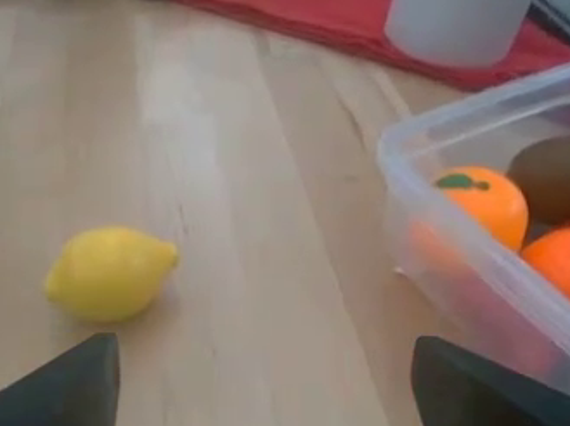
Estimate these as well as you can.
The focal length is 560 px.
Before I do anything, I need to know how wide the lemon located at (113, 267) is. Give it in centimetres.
4.6 centimeters
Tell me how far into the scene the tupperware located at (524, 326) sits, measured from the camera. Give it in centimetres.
22.3 centimeters
